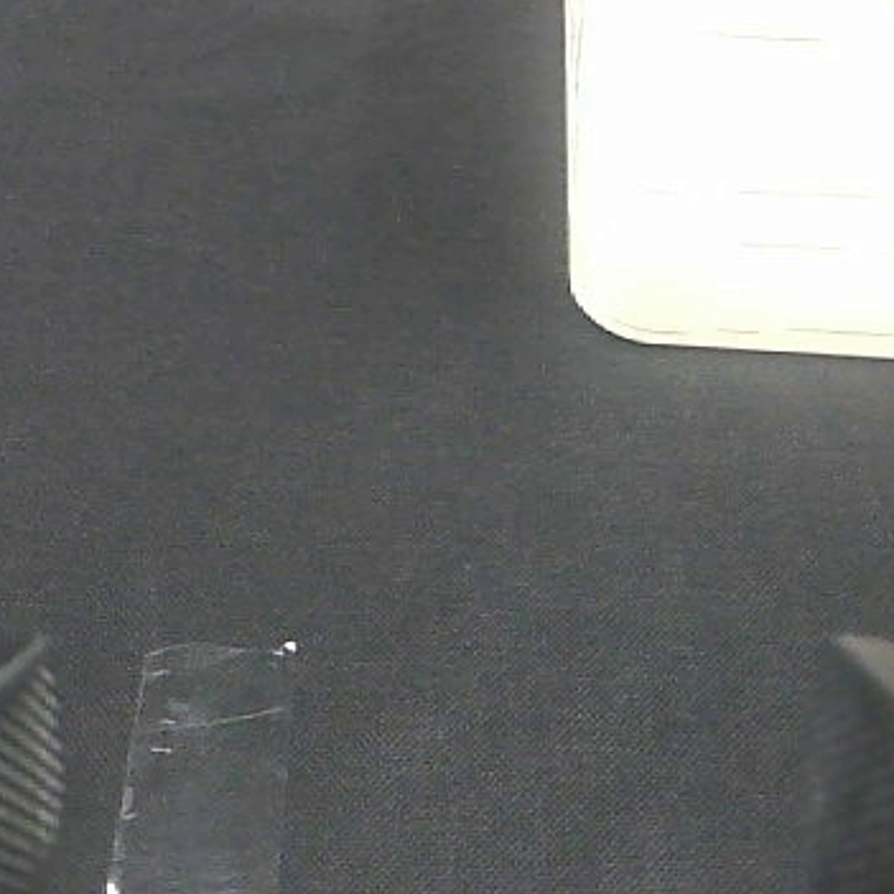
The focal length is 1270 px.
- Aligning with the white bin at pixel (x=892, y=113). Lateral correction? Vertical correction in m?
- Right by 0.139 m, up by 0.018 m.
- What's the distance from my viewpoint to the white bin at pixel (x=892, y=113) in m?
- 0.373 m.
